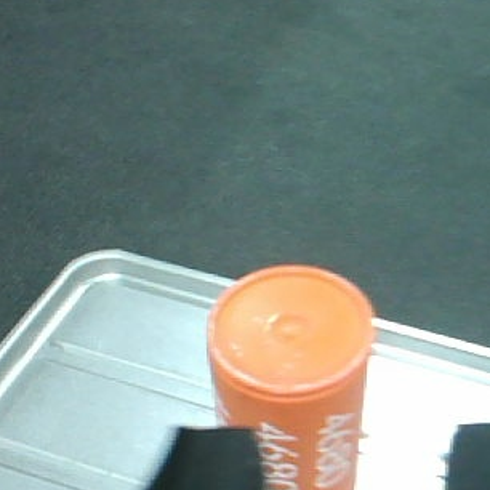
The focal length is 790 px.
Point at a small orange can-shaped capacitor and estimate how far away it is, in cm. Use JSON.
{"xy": [290, 332], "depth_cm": 21.5}
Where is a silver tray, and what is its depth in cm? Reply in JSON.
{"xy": [31, 468], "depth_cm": 27.0}
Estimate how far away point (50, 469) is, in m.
0.270
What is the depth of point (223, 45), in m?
0.470
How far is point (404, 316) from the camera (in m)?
0.327
